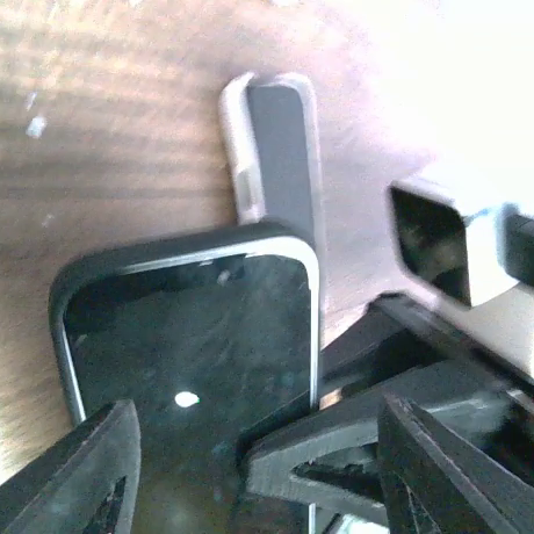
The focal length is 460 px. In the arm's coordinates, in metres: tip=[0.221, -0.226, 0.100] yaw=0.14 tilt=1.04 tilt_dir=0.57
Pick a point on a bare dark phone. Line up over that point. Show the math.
Bare dark phone: at (200, 333)
Going straight down, the gripper lands at: (118, 387)
Error right in the picture ≈ 0.017 m
Error up in the picture ≈ 0.012 m
Picture right, in the arm's axes = (cos(yaw), sin(yaw)) = (cos(0.14), sin(0.14)) = (0.990, 0.140)
Picture up, in the arm's axes = (-sin(yaw), cos(yaw)) = (-0.140, 0.990)
Move = error right × picture right + error up × picture up = 0.017 × (0.990, 0.140) + 0.012 × (-0.140, 0.990) = (0.015, 0.014) m
Goal = tip + move = (0.221, -0.226) + (0.015, 0.014) = (0.236, -0.212) m
Distance to move = √(0.015² + 0.014²) = 0.021 m
Lined up already (within 0.02 m)? 0.021 ≥ 0.02, so no
